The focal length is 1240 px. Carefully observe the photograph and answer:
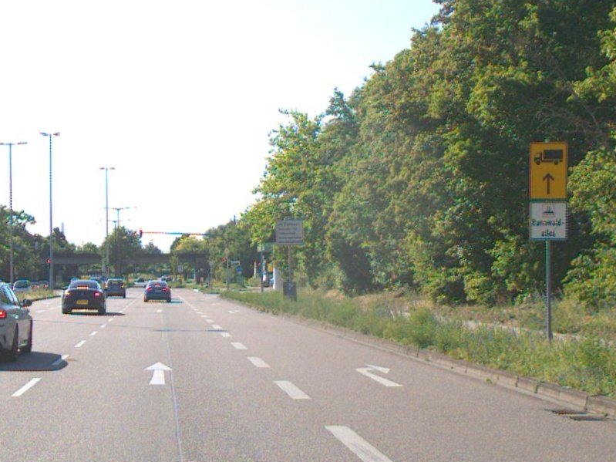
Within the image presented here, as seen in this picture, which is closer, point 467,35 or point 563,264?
point 563,264

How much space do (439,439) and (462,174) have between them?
84.0 feet

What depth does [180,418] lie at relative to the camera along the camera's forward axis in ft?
45.4

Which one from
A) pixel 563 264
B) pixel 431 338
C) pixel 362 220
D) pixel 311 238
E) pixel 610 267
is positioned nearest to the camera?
pixel 431 338

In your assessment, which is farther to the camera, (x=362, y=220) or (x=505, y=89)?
(x=362, y=220)

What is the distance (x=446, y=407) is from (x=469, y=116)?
26.4 metres

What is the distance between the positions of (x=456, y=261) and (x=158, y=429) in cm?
3390

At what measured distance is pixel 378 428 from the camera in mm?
13297

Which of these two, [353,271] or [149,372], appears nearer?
[149,372]

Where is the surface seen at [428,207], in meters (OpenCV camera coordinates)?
(4.40, -0.84, 46.79)

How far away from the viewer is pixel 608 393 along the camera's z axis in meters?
15.7

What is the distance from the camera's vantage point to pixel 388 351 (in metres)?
27.5

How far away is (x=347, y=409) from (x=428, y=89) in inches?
1335

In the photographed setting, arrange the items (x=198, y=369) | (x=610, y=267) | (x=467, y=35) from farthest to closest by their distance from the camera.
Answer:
(x=467, y=35) → (x=610, y=267) → (x=198, y=369)

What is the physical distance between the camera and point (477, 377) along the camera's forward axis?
66.4ft

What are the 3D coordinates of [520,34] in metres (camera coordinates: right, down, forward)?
(6.39, -5.66, 38.73)

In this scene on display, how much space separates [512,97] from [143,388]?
22.0 metres

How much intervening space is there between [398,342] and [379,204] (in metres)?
26.8

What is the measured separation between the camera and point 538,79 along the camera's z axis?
123 ft

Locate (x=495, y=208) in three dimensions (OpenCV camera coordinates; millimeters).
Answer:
(5566, -616, 38043)

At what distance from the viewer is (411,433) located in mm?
12931

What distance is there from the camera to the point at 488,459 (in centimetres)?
1116

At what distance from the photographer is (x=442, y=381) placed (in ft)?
63.9
